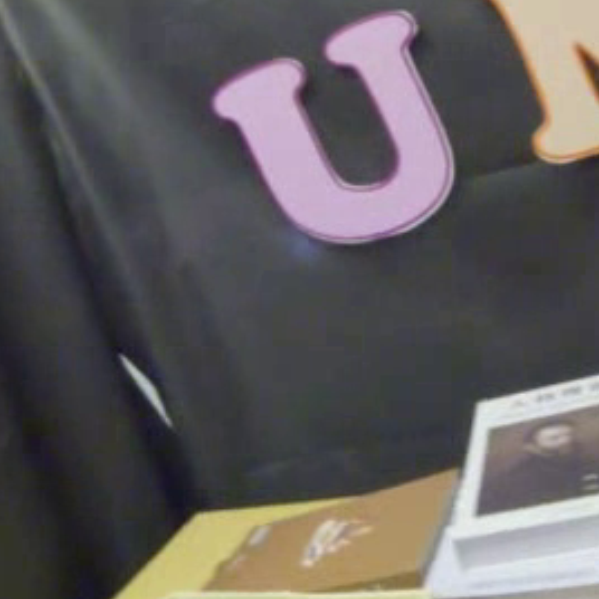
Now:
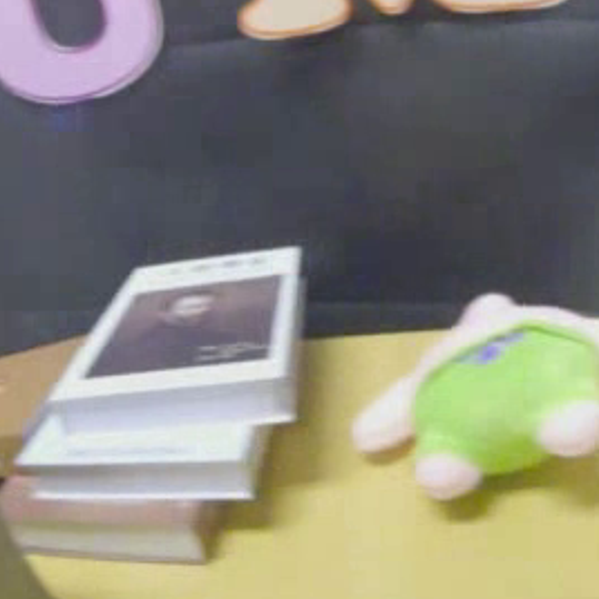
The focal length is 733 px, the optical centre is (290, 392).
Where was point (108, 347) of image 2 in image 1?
[485, 483]
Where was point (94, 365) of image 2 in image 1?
[480, 502]
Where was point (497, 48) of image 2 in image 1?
out of view
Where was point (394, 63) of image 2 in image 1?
out of view
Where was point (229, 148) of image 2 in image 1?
[539, 271]
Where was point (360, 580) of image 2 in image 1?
out of view
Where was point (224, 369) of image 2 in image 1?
out of view
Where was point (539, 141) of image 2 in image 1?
out of view
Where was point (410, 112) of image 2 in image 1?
out of view
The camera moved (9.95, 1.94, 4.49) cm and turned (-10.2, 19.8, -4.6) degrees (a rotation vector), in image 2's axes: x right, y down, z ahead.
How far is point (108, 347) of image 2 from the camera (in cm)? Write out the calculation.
In image 1: (485, 483)
Lens distortion: too large to triangulate
Depth by eye: about 55.9 cm
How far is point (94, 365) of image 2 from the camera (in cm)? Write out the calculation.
In image 1: (480, 502)
Lens distortion: too large to triangulate
Depth by eye: about 53.0 cm
